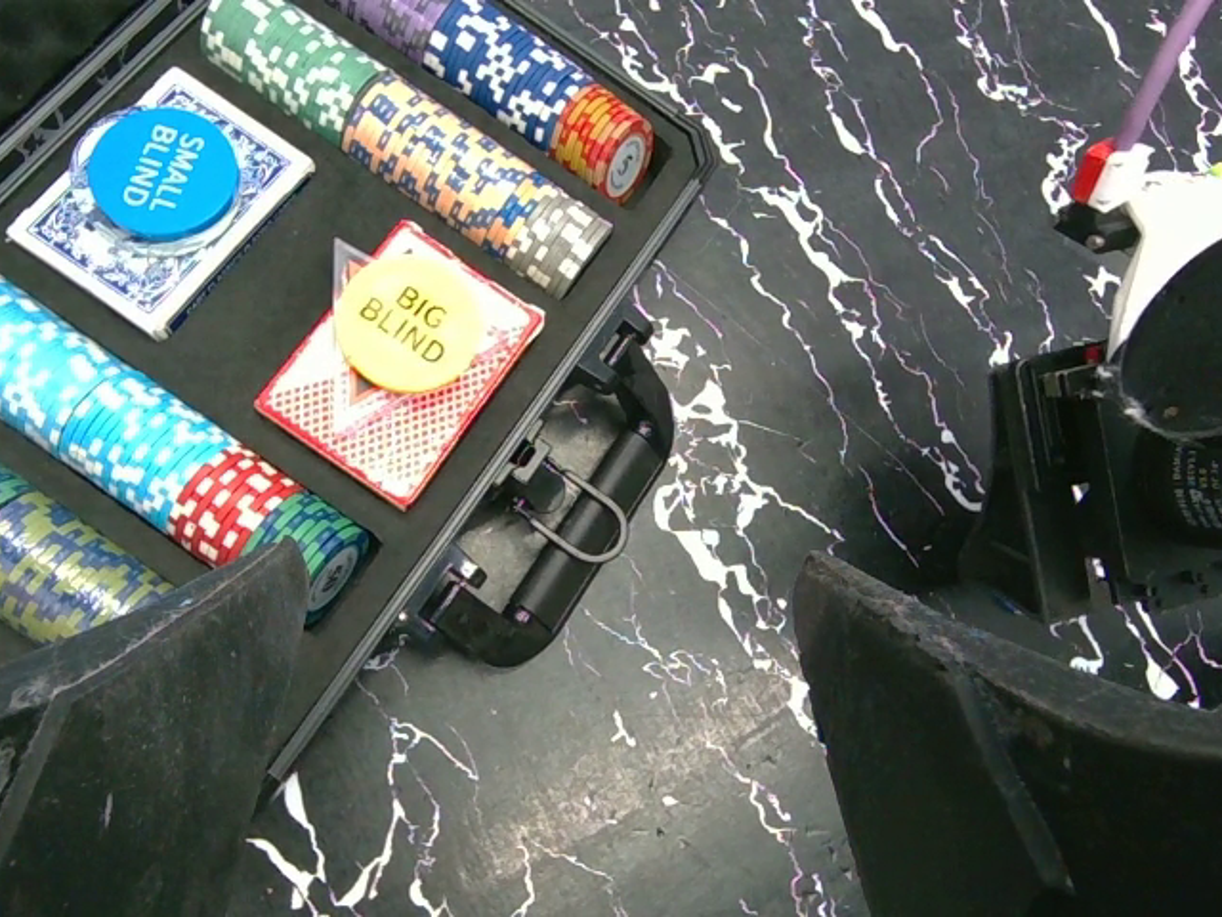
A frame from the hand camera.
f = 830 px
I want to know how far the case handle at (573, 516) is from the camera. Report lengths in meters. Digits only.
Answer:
0.337
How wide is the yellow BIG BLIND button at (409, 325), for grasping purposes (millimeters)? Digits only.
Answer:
51
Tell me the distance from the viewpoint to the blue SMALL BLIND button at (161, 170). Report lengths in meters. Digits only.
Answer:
0.285
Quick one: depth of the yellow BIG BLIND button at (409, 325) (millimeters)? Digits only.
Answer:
286
